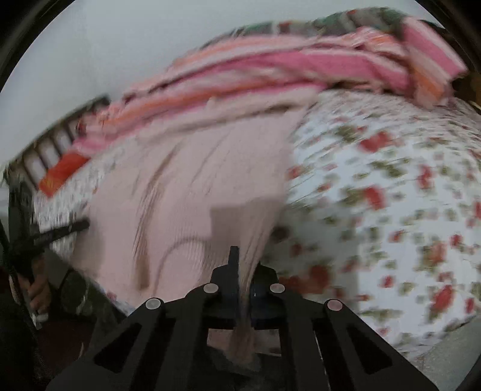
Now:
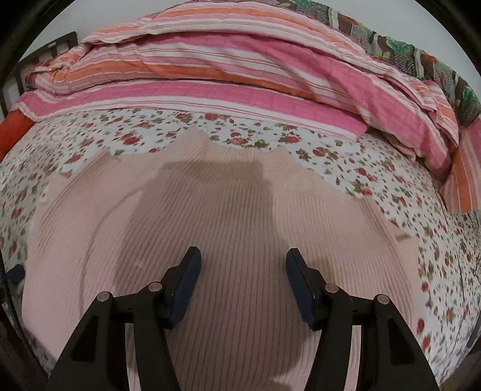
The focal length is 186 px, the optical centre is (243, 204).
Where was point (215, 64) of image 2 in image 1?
[212, 87]
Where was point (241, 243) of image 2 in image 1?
[212, 125]
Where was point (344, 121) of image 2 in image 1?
[300, 87]
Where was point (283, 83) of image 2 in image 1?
[253, 82]
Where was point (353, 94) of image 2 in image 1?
[295, 67]
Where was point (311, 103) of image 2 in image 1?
[275, 87]
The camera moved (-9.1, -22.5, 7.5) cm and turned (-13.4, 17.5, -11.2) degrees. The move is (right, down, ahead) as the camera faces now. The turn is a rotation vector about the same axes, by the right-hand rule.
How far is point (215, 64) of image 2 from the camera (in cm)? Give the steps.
Same point in image 1: (212, 87)
Lens distortion: too large to triangulate
Estimated depth: about 26.9 cm
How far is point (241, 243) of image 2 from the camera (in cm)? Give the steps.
Same point in image 1: (212, 125)
Lens distortion: too large to triangulate
Estimated depth: about 13.6 cm
